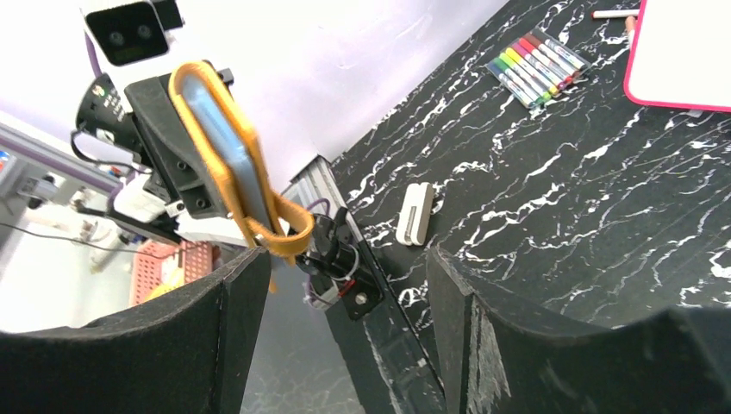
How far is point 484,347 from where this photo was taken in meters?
0.080

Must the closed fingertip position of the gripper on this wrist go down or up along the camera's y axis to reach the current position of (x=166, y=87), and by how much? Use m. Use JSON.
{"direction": "up", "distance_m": 0.101}

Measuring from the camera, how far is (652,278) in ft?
1.296

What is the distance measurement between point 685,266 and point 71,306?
9.004 feet

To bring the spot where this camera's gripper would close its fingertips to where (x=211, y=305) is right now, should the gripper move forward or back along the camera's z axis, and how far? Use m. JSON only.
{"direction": "back", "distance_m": 0.058}

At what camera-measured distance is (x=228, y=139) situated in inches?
5.98

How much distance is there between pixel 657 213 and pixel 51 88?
0.881 m

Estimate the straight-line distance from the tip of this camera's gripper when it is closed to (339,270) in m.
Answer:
0.464

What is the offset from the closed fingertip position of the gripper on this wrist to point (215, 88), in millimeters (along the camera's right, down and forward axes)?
(-59, -72, 15)

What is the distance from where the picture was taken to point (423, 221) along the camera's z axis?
1.927 ft

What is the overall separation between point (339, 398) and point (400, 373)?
110 millimetres

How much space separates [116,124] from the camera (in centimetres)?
30.7

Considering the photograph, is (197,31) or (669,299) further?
(197,31)

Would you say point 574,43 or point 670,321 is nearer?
point 670,321

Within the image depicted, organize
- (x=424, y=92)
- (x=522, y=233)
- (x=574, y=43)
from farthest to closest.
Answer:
(x=424, y=92), (x=574, y=43), (x=522, y=233)

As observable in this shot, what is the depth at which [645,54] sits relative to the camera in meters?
0.442

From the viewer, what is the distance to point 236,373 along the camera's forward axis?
0.357 feet

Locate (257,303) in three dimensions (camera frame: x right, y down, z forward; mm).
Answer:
(-38, 32, 131)

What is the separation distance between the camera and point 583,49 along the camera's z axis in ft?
1.884

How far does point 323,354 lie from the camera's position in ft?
1.997

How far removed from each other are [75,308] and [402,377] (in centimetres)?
242.3

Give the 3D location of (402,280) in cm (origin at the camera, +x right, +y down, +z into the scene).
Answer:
(5.7, 10.9, 58.3)

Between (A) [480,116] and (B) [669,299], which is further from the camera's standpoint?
(A) [480,116]

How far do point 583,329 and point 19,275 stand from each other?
2.870 metres

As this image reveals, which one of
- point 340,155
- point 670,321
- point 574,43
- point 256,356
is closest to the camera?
point 670,321

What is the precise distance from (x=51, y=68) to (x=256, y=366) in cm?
59.8

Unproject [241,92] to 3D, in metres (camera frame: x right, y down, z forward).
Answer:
(-0.237, -0.225, 0.711)
